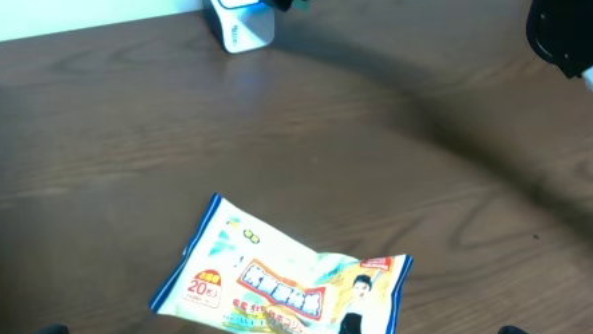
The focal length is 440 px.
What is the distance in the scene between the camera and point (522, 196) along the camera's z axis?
547 millimetres

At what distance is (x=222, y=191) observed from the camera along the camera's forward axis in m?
0.506

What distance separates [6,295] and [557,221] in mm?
607

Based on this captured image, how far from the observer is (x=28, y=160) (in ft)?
1.671

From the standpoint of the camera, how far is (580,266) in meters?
0.484

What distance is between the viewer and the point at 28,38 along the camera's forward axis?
2.215 ft

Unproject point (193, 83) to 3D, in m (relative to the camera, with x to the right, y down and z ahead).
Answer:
(-0.150, -0.120, 0.634)

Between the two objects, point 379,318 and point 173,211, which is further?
point 173,211

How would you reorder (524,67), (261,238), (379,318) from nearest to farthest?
(379,318) → (261,238) → (524,67)

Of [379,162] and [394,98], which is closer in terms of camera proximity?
[379,162]

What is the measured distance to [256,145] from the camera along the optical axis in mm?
562

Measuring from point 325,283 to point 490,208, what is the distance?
0.240 meters

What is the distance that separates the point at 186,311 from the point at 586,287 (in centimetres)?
42.1

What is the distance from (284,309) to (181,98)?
34.4 cm

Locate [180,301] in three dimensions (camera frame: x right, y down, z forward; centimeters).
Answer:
(-11.3, 12.9, 40.7)

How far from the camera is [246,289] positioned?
0.415m

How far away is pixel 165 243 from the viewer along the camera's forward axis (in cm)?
45.1

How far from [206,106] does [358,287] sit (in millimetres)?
328

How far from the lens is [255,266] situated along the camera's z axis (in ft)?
1.399

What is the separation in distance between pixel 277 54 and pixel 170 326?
1.507 ft

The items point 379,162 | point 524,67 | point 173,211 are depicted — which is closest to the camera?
point 173,211

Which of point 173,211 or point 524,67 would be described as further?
point 524,67

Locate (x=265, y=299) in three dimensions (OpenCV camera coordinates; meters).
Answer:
(-0.030, 0.127, 0.409)
